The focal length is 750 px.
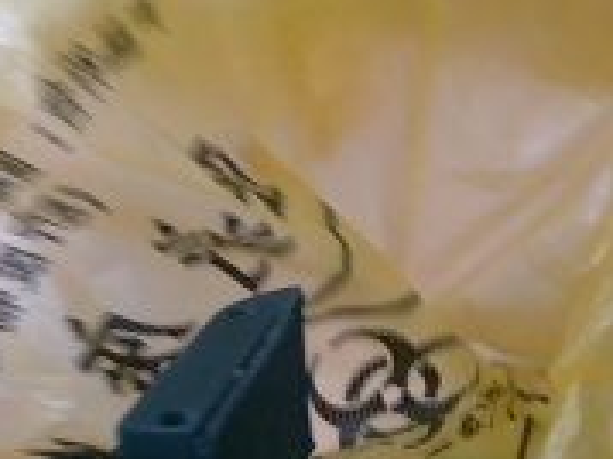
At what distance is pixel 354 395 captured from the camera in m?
0.11

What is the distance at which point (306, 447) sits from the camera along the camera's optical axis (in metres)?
0.09

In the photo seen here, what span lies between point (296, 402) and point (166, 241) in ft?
0.09

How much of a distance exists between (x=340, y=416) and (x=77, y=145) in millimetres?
51

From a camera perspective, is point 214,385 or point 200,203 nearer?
point 214,385

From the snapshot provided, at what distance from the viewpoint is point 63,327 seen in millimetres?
92

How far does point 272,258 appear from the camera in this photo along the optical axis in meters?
0.10

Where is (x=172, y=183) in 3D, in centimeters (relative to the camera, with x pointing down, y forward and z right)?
(-0.5, 9.9, -1.6)

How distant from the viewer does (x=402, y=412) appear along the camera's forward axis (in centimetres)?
11.5

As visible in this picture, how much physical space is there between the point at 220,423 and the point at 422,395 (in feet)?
0.19

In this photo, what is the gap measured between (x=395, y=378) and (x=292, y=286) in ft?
0.10

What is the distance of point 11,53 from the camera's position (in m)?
0.09

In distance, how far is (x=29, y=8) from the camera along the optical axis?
0.09m

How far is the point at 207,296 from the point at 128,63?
0.03 metres

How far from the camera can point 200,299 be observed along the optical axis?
3.59 inches

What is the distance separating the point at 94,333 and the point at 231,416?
0.104ft

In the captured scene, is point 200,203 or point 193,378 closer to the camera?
point 193,378

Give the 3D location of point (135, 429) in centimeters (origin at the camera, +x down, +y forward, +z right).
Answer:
(1.7, 6.5, -1.4)

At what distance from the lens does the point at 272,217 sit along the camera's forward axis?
99 millimetres

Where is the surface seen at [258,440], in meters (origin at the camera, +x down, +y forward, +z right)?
(0.021, 0.075, -0.005)
